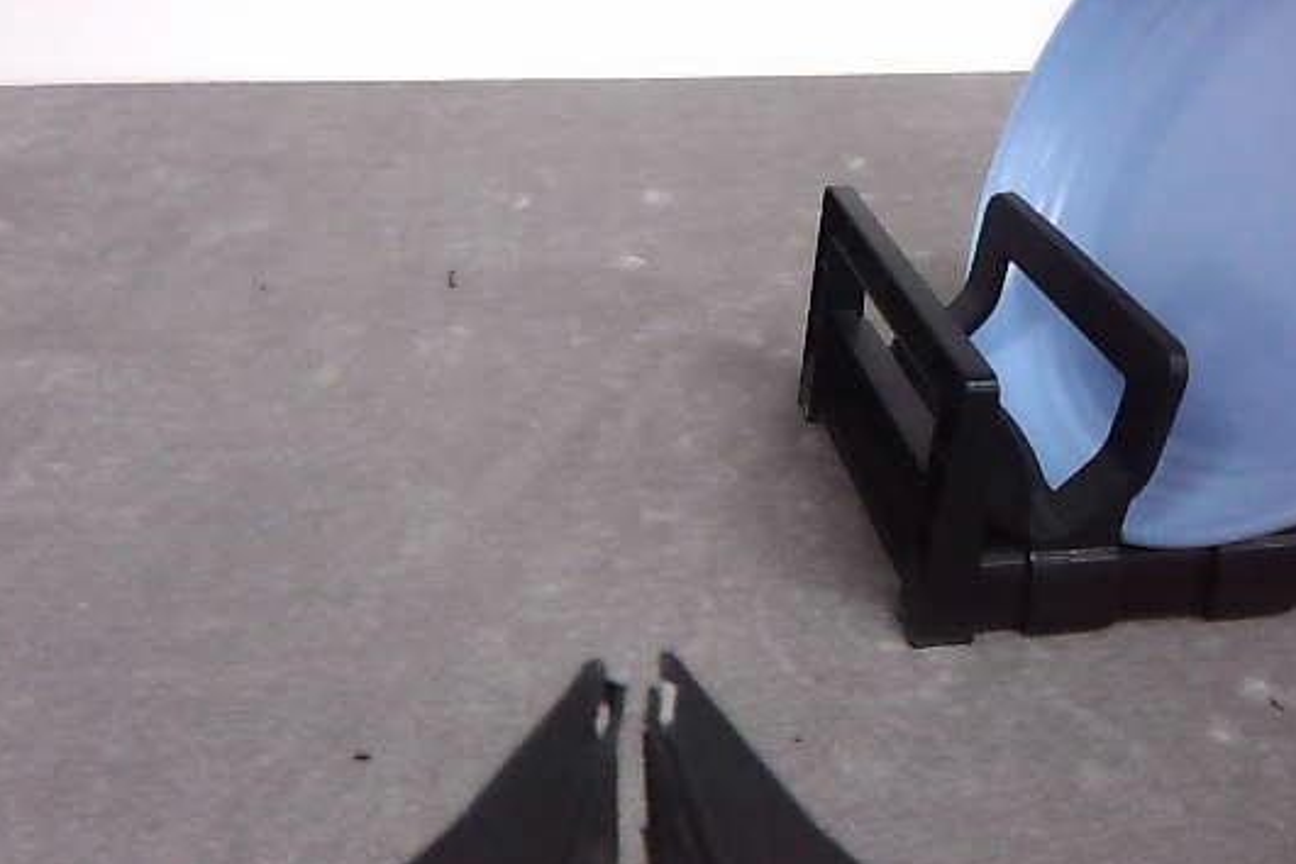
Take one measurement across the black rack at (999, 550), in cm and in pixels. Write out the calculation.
Real span ≈ 10.1 cm
Edges: (1072, 245), (1106, 624)
Apparent span = √((1106 - 1072)² + (624 - 245)²) = 381 px
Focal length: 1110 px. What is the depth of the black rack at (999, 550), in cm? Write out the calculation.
Distance = focal length · real span / apparent span = 1110 · 10.1 / 381 = 29.4 cm
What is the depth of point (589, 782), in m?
0.095
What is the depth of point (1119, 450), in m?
0.275
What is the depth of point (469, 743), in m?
0.259
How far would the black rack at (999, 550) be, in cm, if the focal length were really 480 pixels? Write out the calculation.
Distance = focal length · real span / apparent span = 480 · 10.1 / 381 = 12.7 cm
